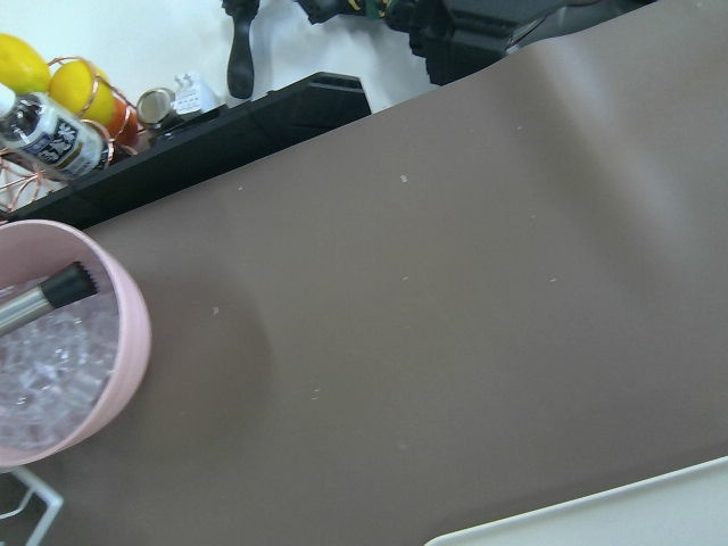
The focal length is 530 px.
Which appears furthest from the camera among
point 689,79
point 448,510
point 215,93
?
point 215,93

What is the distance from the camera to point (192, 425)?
477 mm

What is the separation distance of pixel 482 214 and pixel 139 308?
305 mm

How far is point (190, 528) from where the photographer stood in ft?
1.50

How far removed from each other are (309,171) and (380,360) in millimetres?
195

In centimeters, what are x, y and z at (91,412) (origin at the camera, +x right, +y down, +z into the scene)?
(-20.7, 10.3, 40.1)

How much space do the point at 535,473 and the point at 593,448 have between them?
0.05m

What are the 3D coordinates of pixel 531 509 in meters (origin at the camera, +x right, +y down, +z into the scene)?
(0.130, 0.181, 0.410)

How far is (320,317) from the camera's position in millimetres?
478

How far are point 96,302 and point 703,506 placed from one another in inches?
20.11

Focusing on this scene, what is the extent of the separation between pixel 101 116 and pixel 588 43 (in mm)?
505

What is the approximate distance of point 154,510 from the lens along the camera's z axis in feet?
1.53

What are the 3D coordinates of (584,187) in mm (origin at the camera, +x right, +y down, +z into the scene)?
(191, -78, 461)

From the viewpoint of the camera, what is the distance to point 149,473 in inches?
18.69

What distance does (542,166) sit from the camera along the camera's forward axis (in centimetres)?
47.2

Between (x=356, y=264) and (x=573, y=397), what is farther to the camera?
(x=356, y=264)

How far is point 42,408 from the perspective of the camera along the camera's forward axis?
44.1 centimetres

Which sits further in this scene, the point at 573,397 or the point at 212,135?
the point at 212,135

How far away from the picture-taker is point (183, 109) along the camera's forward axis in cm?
61.2

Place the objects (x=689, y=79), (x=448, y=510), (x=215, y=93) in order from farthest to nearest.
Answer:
(x=215, y=93)
(x=689, y=79)
(x=448, y=510)

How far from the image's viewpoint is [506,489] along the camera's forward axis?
0.42 meters

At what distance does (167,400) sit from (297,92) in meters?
0.31

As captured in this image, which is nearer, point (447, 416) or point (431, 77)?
point (447, 416)
